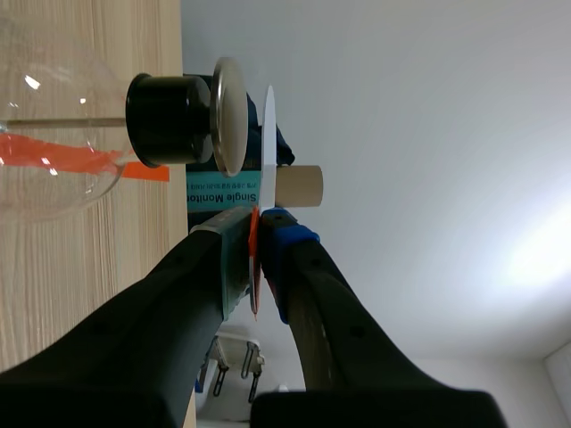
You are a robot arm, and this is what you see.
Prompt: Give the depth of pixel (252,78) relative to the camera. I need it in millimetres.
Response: 1000

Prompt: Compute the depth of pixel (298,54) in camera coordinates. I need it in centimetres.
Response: 94.8

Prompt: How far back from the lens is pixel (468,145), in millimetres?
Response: 1121

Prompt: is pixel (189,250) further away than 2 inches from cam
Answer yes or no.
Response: yes

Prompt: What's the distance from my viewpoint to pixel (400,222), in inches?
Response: 55.3

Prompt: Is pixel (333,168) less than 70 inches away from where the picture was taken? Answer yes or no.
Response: yes

